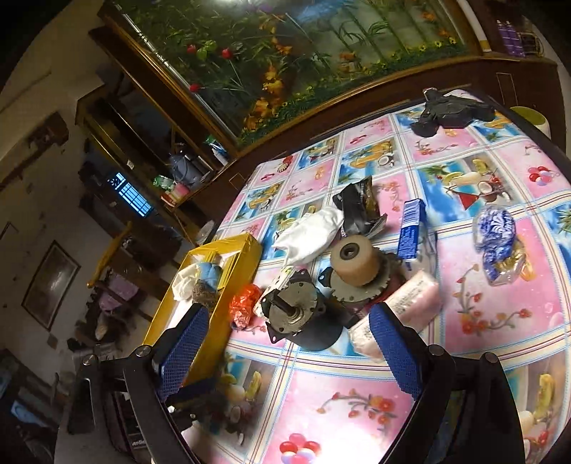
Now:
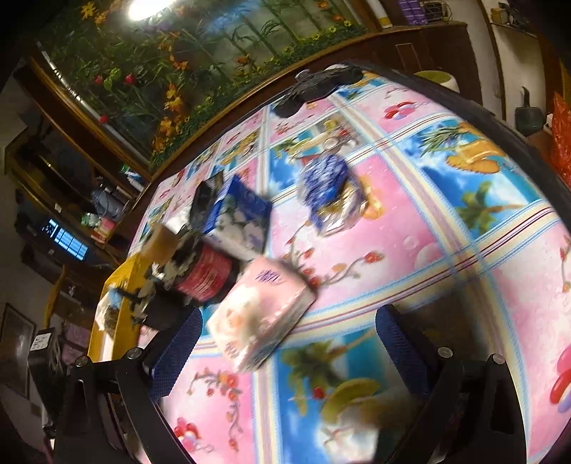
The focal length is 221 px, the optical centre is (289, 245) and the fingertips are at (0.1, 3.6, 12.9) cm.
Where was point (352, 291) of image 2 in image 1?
[508, 338]
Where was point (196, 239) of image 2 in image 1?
[388, 263]
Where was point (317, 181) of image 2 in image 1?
[499, 235]
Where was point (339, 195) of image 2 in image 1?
[510, 253]
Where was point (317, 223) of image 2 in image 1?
[491, 273]
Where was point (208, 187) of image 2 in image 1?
[357, 192]
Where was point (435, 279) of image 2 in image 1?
[556, 339]
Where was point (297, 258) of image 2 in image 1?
[468, 299]
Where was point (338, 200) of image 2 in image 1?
[509, 257]
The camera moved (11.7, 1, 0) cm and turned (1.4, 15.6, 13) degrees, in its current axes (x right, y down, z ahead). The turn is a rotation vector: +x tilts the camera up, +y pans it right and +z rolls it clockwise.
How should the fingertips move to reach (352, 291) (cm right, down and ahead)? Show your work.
Same point in image 1: (508, 338)
Lens distortion: too large to triangulate
Depth by eye: about 14.0 cm
Right of the camera: about 4.2 cm
Down from the camera: about 3.0 cm
Offset = (right, down, depth) - fingertips = (4.2, 3.0, 14.0) - (0.1, 3.6, 12.9) = (4.1, -0.6, 1.1) cm
Between the fingers? maybe
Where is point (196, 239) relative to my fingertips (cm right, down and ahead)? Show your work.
Same point in image 1: (388, 263)
Lens distortion: too large to triangulate
Depth by eye: about 18.2 cm
Right of the camera: about -8.2 cm
Down from the camera: about -0.5 cm
Offset = (right, down, depth) - fingertips = (-8.2, -0.5, 18.2) - (0.1, 3.6, 12.9) = (-8.3, -4.1, 5.3) cm
Between the fingers? no
